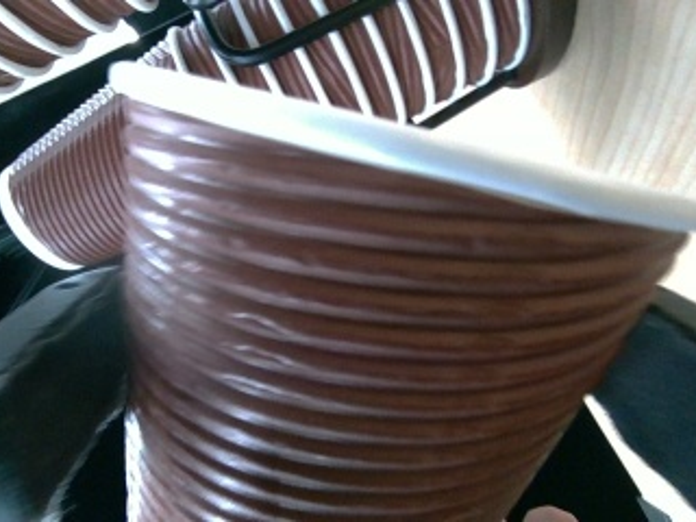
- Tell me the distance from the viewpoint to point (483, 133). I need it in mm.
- 355 millimeters
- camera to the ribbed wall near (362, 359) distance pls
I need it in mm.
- 54 millimeters
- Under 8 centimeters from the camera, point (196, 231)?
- yes
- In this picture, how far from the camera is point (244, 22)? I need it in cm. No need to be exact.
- 18 centimeters
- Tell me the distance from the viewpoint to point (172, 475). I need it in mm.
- 65 millimeters
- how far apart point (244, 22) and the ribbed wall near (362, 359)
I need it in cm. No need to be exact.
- 17 centimeters
